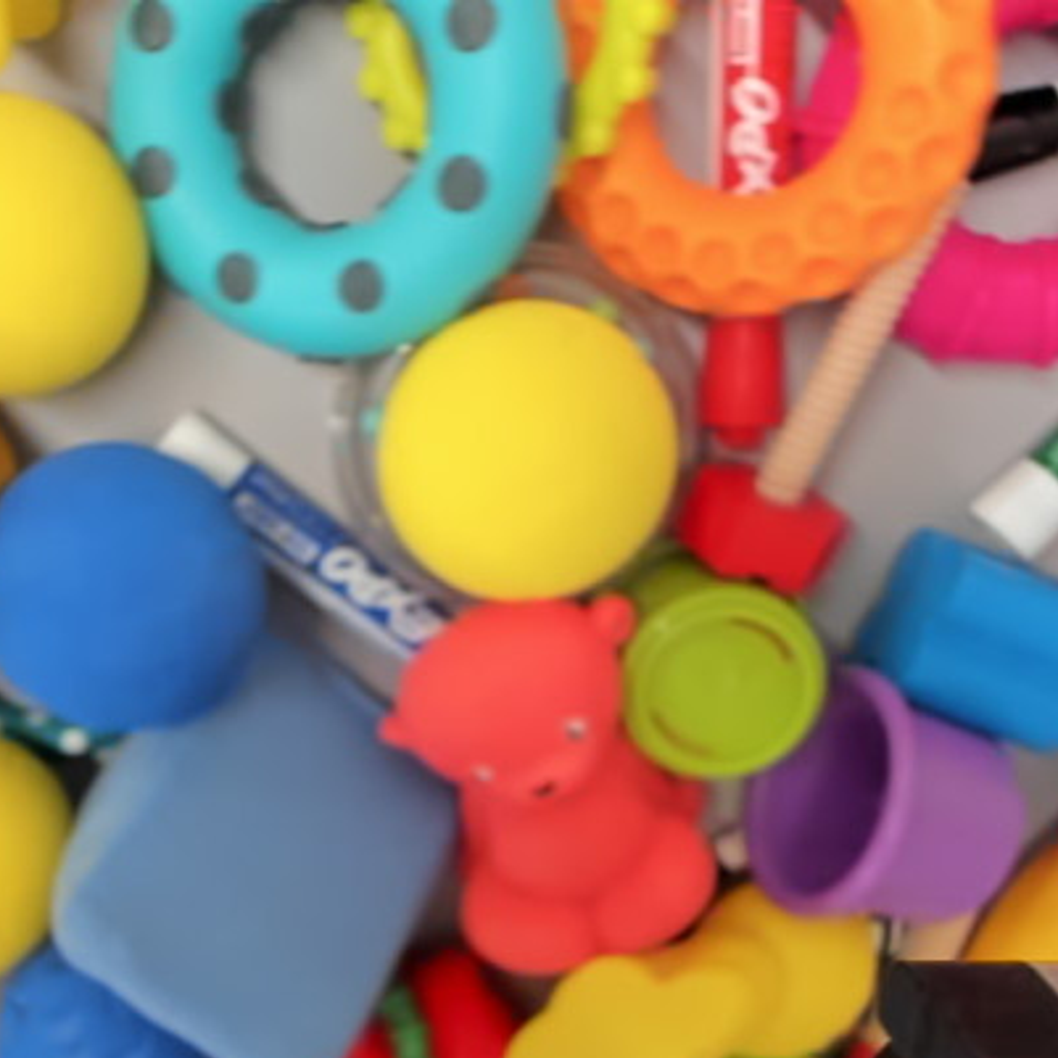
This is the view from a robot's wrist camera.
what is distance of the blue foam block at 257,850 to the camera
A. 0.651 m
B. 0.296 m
B
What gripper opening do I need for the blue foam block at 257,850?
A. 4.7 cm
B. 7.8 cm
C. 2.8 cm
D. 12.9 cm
B
